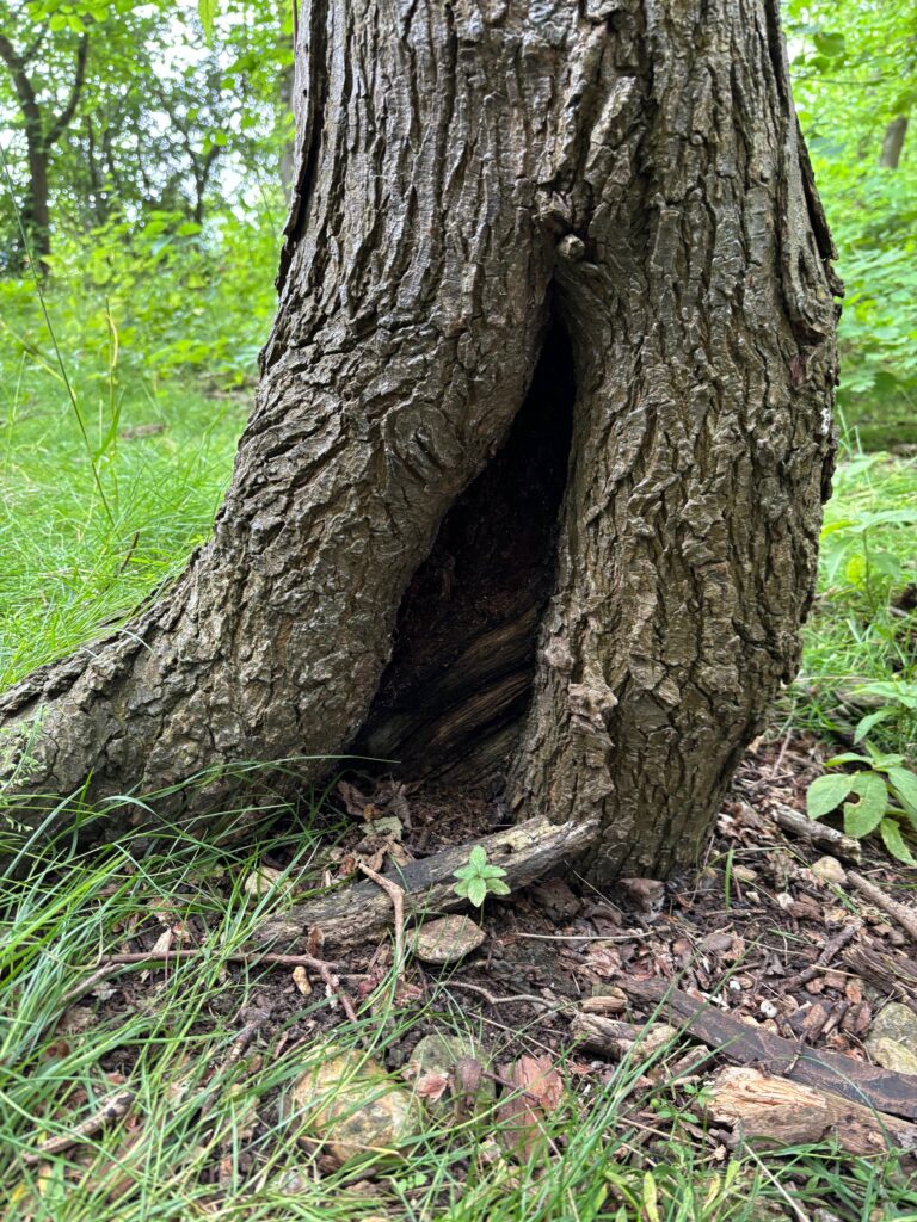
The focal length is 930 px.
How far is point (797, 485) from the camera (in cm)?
63.4
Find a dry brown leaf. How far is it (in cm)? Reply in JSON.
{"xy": [529, 1102], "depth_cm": 58.2}
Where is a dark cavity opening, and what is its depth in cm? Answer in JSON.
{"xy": [479, 600], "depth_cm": 77.8}
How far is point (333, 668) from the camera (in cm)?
69.0
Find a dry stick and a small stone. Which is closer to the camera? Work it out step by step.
Dry stick: at (431, 883), depth ≈ 68.9 cm
Small stone: at (355, 1108), depth ≈ 55.6 cm
Depths: 55.6 < 68.9
Closer to the camera: small stone
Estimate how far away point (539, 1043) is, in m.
0.62
